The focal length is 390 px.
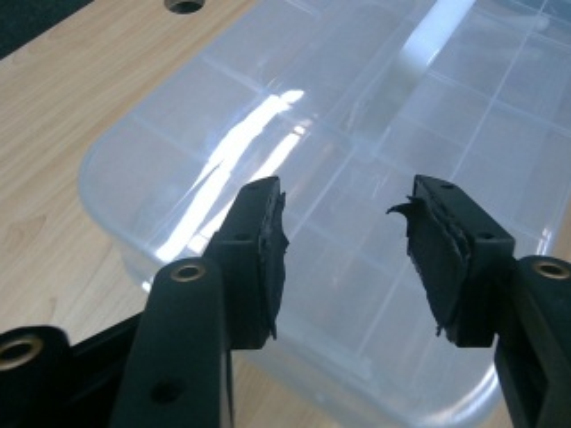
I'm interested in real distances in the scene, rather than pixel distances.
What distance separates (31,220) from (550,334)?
391 millimetres

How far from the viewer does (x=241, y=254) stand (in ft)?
0.27

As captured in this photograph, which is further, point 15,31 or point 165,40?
point 15,31

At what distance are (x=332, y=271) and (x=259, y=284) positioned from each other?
0.24 m

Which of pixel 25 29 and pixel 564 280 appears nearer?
pixel 564 280

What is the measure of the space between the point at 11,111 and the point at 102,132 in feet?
0.31

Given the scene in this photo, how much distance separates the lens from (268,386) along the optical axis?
11.29 inches

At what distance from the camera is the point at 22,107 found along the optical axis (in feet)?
1.33

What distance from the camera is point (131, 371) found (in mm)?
55

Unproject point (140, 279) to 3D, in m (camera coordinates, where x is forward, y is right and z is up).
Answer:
(0.325, -0.117, -0.053)

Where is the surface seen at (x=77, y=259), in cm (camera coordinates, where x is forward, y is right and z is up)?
(33.4, -17.0, -3.7)

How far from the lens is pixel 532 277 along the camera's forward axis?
0.225 feet

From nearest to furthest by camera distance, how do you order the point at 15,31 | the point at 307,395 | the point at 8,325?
the point at 307,395 < the point at 8,325 < the point at 15,31

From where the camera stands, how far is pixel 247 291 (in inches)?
3.25

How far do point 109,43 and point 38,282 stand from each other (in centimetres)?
27.6

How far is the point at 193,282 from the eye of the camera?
0.07m

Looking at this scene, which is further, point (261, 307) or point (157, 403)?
point (261, 307)

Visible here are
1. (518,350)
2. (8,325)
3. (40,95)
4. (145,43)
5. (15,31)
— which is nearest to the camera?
(518,350)

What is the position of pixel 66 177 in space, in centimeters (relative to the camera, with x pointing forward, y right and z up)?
(37.0, -19.8, 3.3)

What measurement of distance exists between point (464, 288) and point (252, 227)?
48mm

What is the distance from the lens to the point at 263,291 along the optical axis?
8.4cm

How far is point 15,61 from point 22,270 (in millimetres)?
244

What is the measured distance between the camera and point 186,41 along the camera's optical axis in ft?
1.49
